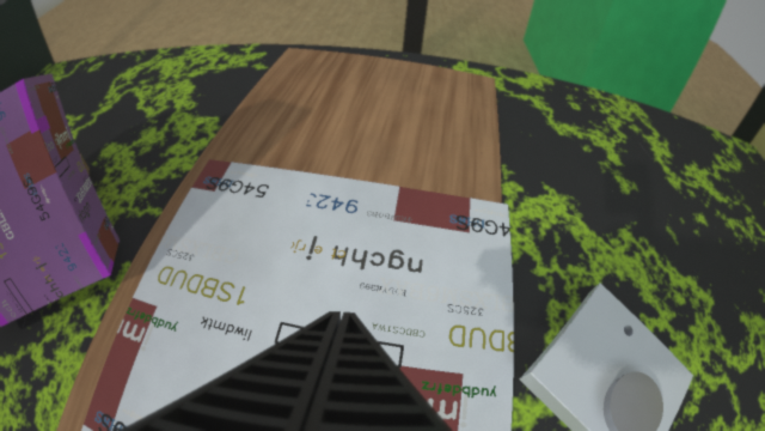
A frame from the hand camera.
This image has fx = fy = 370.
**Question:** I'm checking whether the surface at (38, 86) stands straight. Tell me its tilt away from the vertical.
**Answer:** 0 deg

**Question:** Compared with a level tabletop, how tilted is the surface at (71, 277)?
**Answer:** 67 deg

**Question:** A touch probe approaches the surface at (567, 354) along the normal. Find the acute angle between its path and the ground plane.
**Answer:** 90 deg

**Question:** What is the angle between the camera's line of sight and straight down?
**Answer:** 38 deg

